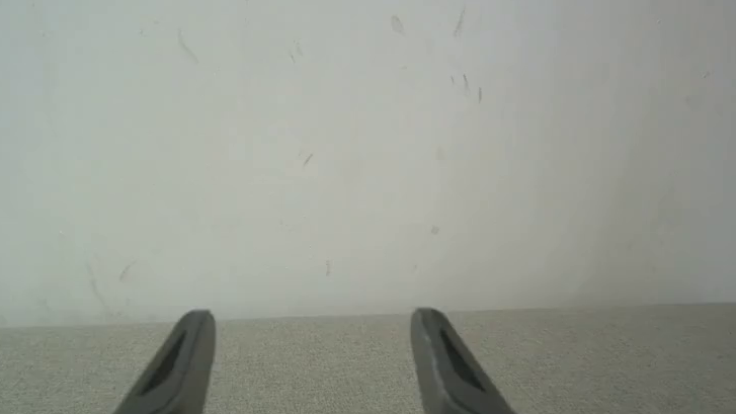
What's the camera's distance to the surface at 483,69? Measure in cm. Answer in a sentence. Looking through the camera, the surface at 483,69 is about 54.6 cm away.
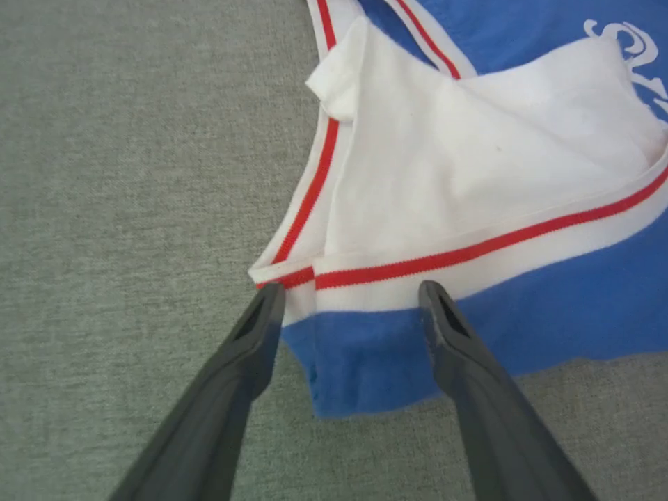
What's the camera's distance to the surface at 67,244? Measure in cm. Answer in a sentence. Looking through the camera, the surface at 67,244 is about 12.9 cm away.
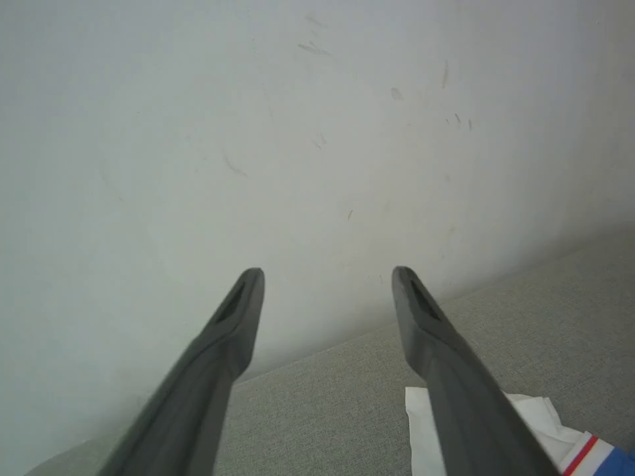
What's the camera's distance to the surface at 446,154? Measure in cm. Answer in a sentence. Looking through the camera, the surface at 446,154 is about 42.6 cm away.
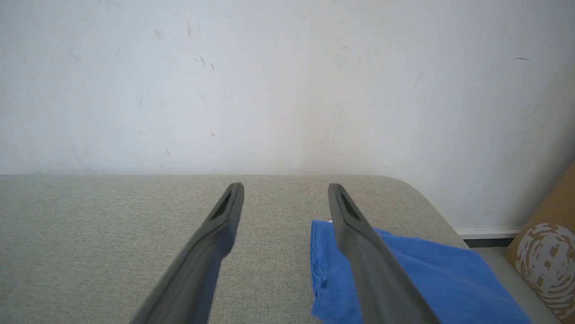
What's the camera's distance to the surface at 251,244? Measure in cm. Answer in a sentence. Looking through the camera, the surface at 251,244 is about 28.1 cm away.
